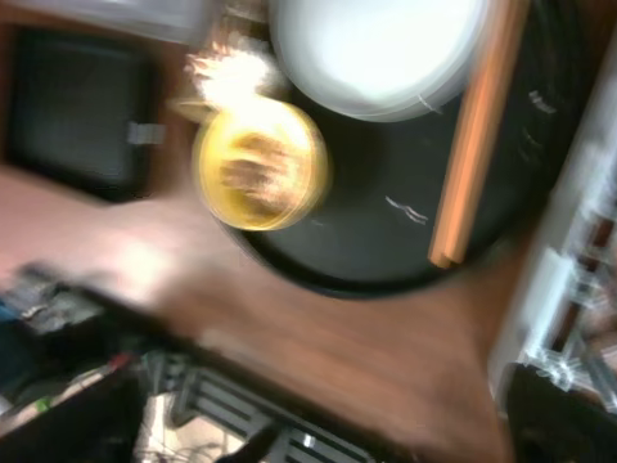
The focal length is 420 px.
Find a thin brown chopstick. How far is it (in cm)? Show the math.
Position in the image: (481, 111)
Edges: (457, 126), (495, 136)
Apparent span = sqrt((495 - 457)^2 + (136 - 126)^2) = 39 px
Physical span: about 3.1 cm
Distance from the camera = focal length * physical span / apparent span = 420 * 3.1 / 39 = 33.4 cm
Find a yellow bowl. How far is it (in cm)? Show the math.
Position in the image: (269, 117)
Edges: (237, 105), (284, 225)
Apparent span = sqrt((284 - 237)^2 + (225 - 105)^2) = 129 px
Physical span: about 12.5 cm
Distance from the camera = focal length * physical span / apparent span = 420 * 12.5 / 129 = 40.7 cm
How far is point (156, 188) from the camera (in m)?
0.496
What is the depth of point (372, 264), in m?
0.394
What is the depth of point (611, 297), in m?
0.313
